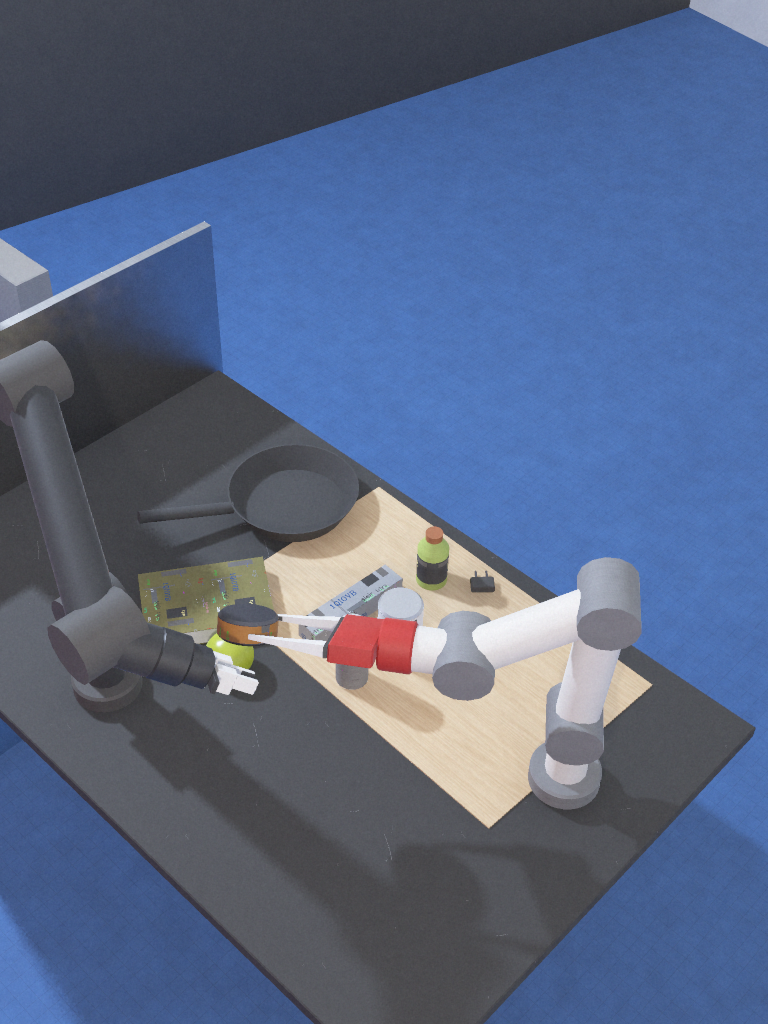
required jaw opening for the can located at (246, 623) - 0.3 ft.
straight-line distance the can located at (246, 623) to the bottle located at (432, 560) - 1.7 ft.
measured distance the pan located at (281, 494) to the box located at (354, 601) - 1.1 ft.
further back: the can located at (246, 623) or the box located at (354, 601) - The box.
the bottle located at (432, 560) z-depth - 7.4 ft.
